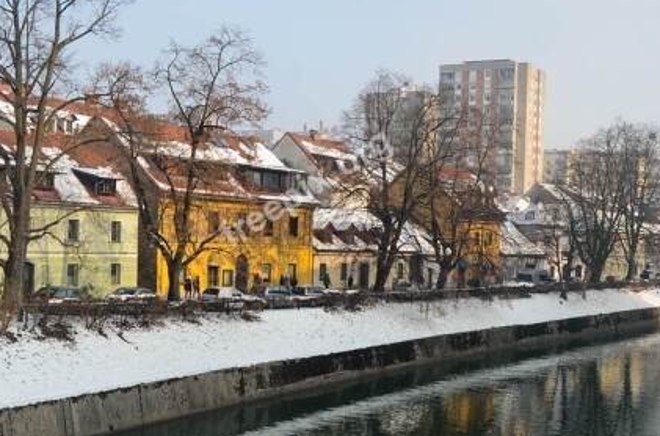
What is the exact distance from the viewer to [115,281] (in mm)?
49144

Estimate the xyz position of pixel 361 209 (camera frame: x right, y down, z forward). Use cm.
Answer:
(156, -42, 4870)

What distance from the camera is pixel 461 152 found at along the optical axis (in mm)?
47556

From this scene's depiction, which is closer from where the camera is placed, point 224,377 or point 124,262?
point 224,377

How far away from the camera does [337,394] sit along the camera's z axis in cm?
3505

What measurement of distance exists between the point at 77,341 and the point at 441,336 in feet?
66.5

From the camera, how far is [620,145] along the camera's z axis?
66.2m

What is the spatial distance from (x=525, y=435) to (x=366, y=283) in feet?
120

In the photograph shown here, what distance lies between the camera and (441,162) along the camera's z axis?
46.9m

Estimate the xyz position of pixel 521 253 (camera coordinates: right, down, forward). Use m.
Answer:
(14.76, 2.73, 75.26)

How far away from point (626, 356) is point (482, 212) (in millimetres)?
10156

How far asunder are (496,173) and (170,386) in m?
28.1

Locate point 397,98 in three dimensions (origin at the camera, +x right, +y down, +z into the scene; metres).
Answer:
(3.19, -5.65, 46.33)

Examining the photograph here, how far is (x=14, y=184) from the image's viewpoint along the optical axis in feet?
100

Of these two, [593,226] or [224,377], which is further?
[593,226]

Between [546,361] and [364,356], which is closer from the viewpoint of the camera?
[364,356]

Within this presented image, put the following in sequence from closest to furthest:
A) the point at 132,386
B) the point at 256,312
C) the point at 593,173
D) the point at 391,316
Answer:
the point at 132,386 < the point at 256,312 < the point at 391,316 < the point at 593,173

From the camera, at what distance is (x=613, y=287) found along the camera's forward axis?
6744 centimetres

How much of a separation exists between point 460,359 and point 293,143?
93.7 ft

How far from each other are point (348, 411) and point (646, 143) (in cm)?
4110

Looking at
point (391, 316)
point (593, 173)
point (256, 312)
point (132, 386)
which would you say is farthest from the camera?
point (593, 173)

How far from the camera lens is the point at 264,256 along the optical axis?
55642 mm

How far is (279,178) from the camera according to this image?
193ft
